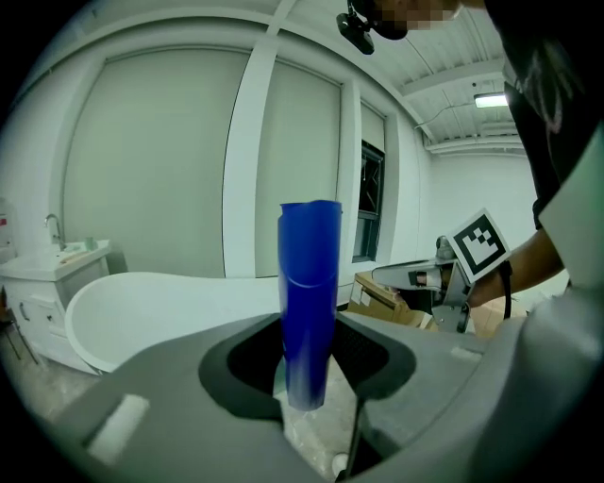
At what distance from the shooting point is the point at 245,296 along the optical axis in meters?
0.86

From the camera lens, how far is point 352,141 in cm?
108.7

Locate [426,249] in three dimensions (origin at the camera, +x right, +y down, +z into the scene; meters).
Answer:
(2.365, 0.131, 2.257)

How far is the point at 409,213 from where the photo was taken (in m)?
1.69

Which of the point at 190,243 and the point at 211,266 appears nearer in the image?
the point at 190,243

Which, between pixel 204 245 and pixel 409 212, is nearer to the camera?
pixel 204 245

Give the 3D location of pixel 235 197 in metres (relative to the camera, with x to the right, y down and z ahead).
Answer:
(-0.413, -0.275, 0.798)

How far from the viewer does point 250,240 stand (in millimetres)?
893

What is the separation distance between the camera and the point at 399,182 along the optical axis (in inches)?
57.95

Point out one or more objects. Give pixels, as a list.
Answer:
- blue bottle [309, 283]

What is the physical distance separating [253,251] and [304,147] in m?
0.93

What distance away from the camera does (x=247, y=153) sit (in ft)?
2.54

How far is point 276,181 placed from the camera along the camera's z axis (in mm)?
1026

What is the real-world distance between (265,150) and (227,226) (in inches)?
24.78

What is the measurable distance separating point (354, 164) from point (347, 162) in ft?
0.27

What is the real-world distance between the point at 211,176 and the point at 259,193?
0.34 meters

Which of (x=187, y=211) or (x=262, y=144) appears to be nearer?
(x=187, y=211)

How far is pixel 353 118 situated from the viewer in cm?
103.5
